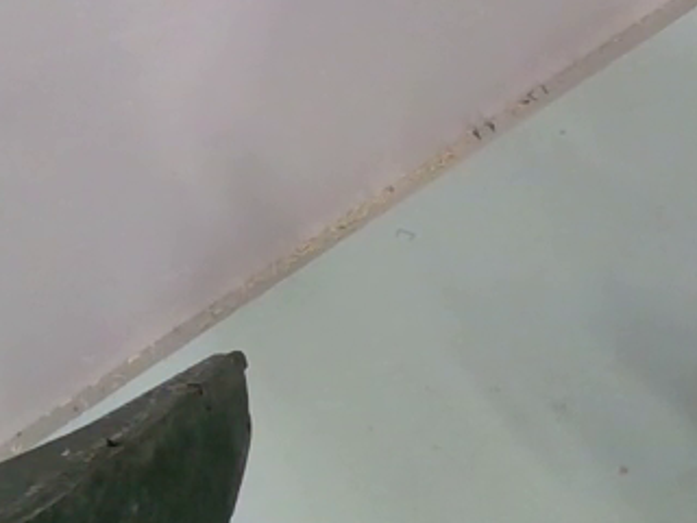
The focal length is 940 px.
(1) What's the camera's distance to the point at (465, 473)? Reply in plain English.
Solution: 499 mm, roughly.
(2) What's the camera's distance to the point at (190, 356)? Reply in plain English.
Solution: 618 mm, roughly.
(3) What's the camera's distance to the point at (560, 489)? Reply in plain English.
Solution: 475 mm, roughly.
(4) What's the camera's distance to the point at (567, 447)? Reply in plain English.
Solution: 487 mm, roughly.
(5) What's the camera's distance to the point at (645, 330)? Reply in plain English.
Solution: 513 mm, roughly.
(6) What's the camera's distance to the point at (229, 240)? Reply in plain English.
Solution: 624 mm, roughly.
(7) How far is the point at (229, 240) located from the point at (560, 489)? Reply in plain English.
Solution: It's about 269 mm.
